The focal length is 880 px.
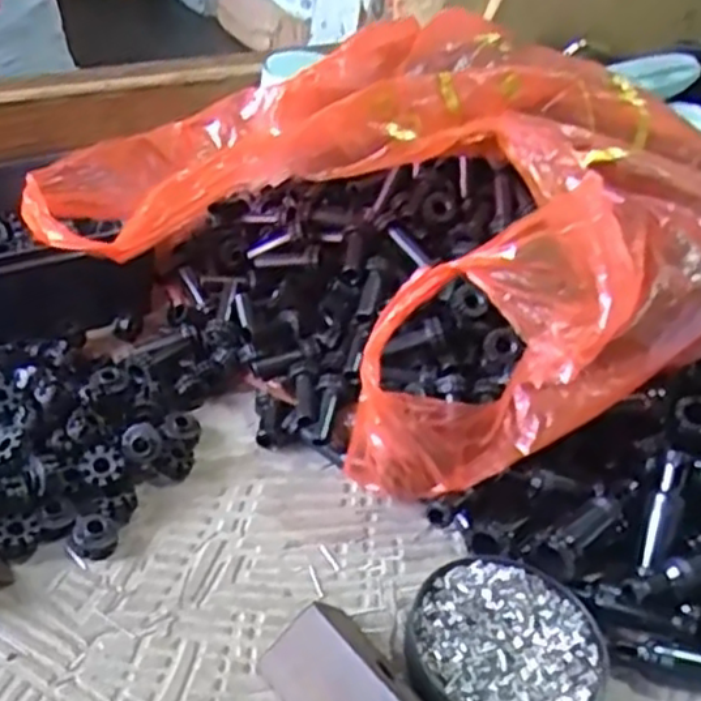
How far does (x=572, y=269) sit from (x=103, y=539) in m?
0.235

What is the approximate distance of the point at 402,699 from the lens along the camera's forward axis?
338 mm

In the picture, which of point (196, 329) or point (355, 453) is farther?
point (196, 329)

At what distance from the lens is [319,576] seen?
398 millimetres

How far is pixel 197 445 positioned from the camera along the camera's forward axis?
1.461 ft

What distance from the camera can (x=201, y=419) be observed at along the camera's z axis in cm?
46.3

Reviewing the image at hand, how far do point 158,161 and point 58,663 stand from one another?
0.277 metres

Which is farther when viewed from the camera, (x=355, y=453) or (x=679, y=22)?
(x=679, y=22)

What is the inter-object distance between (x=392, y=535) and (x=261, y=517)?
64mm

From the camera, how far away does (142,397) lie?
17.38 inches

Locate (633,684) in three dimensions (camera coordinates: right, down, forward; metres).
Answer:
(0.125, 0.148, 0.389)

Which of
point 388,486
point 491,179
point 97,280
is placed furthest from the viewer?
point 491,179

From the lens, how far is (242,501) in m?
0.423

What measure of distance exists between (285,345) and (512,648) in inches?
7.55

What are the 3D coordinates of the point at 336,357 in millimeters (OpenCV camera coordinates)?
(-8, 4, 467)

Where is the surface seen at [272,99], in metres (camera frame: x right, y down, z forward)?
(-0.045, -0.145, 0.509)

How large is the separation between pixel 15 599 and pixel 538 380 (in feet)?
0.838

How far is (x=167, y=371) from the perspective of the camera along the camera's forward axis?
45.9cm

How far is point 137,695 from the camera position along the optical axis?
13.22 inches

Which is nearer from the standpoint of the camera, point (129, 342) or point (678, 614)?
point (678, 614)

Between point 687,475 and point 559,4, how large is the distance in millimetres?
448

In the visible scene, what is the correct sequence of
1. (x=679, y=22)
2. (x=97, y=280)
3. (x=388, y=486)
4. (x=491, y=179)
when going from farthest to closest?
(x=679, y=22), (x=491, y=179), (x=97, y=280), (x=388, y=486)

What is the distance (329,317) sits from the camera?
0.479m
